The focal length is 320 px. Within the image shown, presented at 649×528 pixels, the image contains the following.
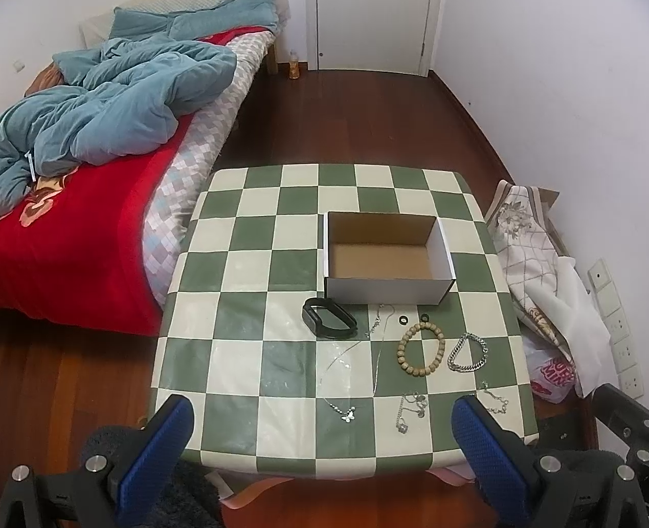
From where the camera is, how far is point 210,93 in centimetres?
72.6

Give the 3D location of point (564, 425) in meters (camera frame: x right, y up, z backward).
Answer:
(0.777, -0.481, -0.681)

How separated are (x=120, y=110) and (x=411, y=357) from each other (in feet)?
2.563

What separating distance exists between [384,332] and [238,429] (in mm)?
244

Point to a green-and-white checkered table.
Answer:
(236, 274)

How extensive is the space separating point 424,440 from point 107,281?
67.1 centimetres

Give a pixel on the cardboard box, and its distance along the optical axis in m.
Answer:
(387, 285), 0.420 m

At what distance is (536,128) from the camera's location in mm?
1006

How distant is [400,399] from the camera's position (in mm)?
381

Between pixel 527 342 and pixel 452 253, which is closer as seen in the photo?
pixel 452 253

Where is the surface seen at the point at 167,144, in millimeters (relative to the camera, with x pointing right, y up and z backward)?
(-381, 307, -668)

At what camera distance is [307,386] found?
0.392 meters

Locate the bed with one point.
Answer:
(38, 248)

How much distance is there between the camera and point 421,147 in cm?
150.1

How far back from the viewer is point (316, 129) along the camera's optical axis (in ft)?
5.168

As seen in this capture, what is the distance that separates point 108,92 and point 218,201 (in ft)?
2.135

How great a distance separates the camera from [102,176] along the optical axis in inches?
23.54

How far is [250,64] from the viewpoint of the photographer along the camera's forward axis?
3.855 ft

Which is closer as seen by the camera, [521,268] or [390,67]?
[521,268]

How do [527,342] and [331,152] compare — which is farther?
[331,152]
